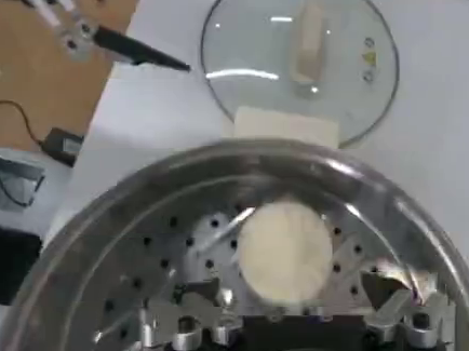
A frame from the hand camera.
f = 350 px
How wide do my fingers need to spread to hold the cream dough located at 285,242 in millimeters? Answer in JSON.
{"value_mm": 69}
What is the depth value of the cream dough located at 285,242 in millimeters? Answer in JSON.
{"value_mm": 256}
